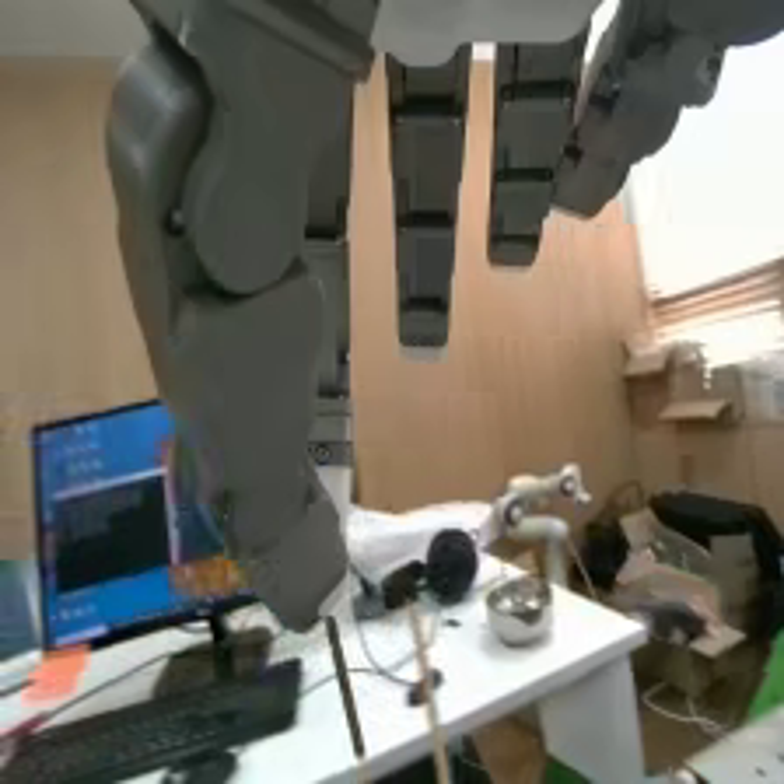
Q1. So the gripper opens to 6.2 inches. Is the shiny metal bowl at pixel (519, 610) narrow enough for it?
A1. Yes.

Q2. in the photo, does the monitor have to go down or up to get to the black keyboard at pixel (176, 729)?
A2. Down.

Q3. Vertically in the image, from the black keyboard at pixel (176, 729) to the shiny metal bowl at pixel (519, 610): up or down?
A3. Up.

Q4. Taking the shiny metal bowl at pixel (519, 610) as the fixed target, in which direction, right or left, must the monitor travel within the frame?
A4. Right.

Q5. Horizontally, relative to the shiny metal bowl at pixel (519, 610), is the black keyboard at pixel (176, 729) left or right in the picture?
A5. Left.

